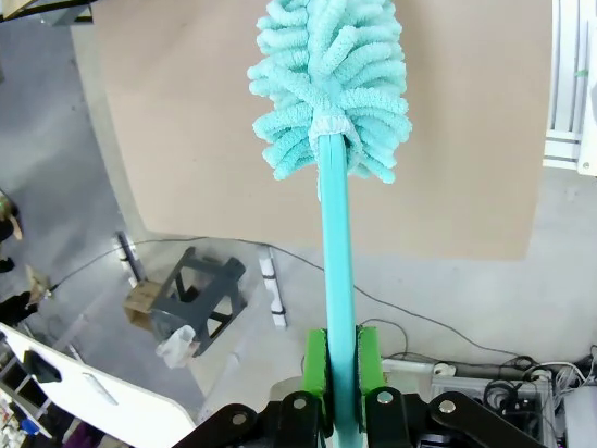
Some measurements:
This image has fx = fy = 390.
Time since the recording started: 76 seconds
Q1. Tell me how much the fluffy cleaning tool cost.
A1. I can't tell its cost from the photo.

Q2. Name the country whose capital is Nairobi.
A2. Nairobi is the capital of Kenya.

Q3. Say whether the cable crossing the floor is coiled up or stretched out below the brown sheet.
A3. It is stretched out across the floor.

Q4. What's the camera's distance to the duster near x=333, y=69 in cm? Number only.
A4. 13.2

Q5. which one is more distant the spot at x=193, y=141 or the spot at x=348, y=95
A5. spot at x=193, y=141

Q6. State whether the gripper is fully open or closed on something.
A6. The gripper is closed on a turquoise handle.

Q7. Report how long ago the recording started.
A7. The recording started 76 seconds ago.

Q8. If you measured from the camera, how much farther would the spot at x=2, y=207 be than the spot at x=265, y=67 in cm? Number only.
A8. 227.2

